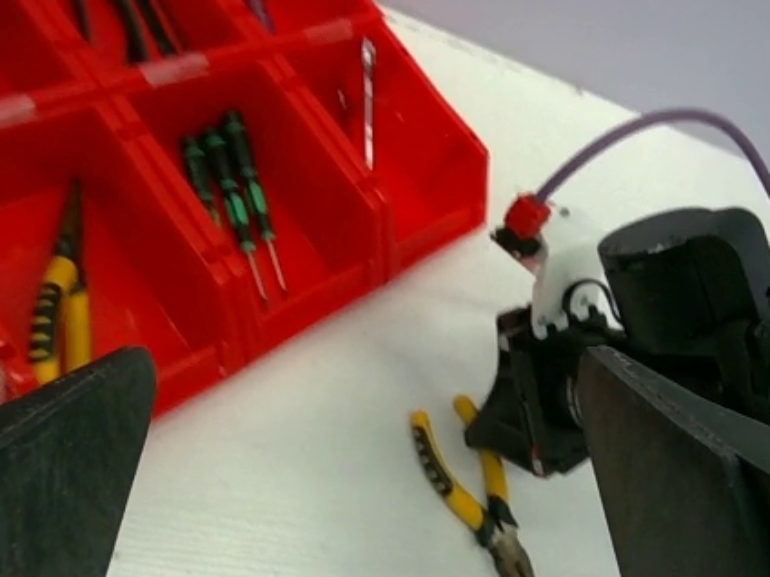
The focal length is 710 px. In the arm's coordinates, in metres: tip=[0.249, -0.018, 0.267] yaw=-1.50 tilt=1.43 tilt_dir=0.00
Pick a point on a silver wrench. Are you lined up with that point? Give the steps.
Silver wrench: at (367, 100)
Where the gripper would land if it went straight down: (135, 560)
Error right in the image ~ 0.108 m
Error up in the image ~ 0.338 m
Image right, in the arm's axes = (cos(yaw), sin(yaw)) = (cos(-1.50), sin(-1.50)) = (0.071, -0.997)
Image up, in the arm's axes = (-sin(yaw), cos(yaw)) = (0.997, 0.071)
Move = error right * image right + error up * image up = 0.108 * (0.071, -0.997) + 0.338 * (0.997, 0.071) = (0.345, -0.084) m
New position = tip + move = (0.249, -0.018) + (0.345, -0.084) = (0.594, -0.102) m
Distance to move = sqrt(0.345**2 + (-0.084)**2) = 0.355 m
Lined up (within 0.02 m)? 0.355 >= 0.02, so no
